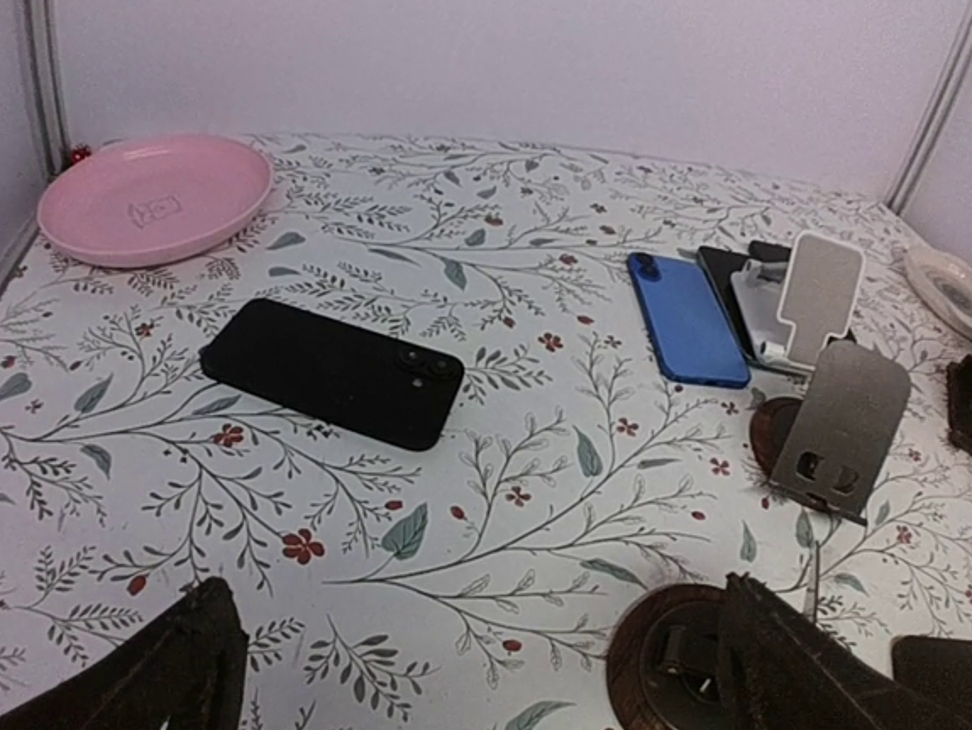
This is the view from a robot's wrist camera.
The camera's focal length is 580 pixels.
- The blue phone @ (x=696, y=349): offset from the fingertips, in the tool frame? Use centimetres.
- Right by 15.2 cm, down by 9.5 cm, forward by 28.2 cm
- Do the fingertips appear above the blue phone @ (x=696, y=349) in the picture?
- No
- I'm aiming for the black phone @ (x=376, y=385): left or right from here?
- Left
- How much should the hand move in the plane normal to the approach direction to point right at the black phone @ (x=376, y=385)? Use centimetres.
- Left by 5.8 cm, down by 7.9 cm
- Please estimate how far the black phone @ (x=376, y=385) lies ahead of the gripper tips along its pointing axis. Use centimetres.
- 20.9 cm
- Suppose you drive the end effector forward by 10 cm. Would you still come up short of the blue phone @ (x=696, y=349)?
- Yes
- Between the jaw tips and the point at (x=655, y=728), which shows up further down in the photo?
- The point at (x=655, y=728)
